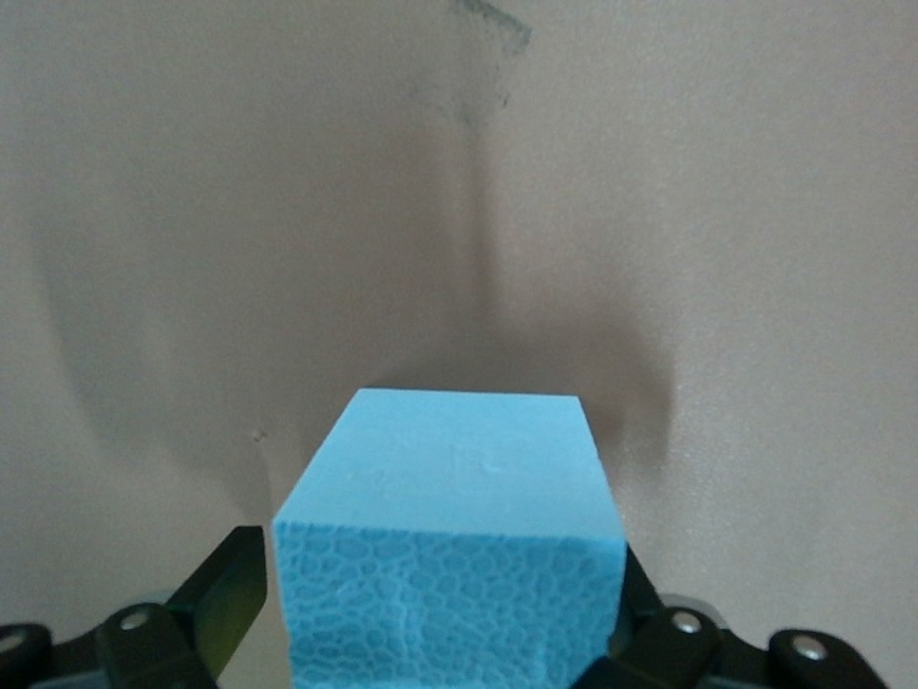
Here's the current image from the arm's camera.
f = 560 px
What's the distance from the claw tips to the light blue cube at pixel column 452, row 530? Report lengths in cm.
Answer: 8.0 cm in a straight line.
